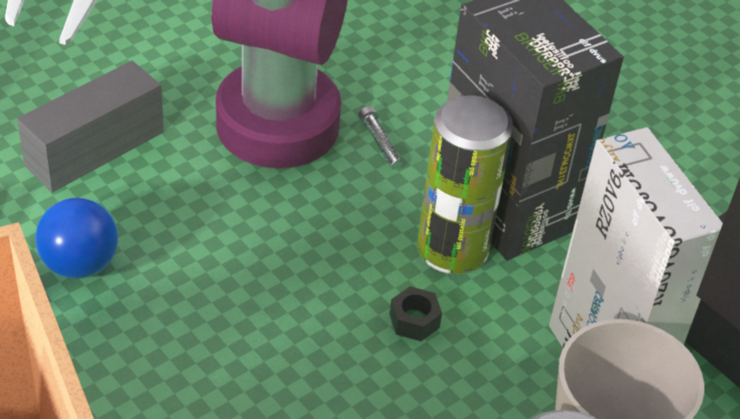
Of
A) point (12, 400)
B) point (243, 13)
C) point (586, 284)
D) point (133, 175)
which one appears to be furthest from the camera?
point (133, 175)

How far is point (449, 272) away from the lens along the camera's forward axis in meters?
1.024

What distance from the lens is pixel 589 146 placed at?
0.998 meters

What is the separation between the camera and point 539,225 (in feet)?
3.391

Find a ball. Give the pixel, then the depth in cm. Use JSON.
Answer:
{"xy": [76, 237], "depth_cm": 96.3}

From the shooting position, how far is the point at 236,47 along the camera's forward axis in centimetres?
118.8

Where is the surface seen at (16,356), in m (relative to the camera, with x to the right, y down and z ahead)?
(-0.201, 0.084, 0.804)

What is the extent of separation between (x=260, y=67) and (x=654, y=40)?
15.03 inches

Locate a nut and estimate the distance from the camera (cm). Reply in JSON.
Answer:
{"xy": [420, 304], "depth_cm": 99.9}

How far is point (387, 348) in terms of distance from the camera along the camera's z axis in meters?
0.979

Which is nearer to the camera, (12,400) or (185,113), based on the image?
(12,400)

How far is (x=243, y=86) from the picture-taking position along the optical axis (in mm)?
1077

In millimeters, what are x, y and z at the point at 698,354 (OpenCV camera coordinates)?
(231, 102, 995)

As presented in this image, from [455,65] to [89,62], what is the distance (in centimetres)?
33.0

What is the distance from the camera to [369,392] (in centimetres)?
95.3

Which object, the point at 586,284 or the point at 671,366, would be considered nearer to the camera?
the point at 671,366

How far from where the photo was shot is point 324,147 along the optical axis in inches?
43.08

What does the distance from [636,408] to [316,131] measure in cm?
33.1
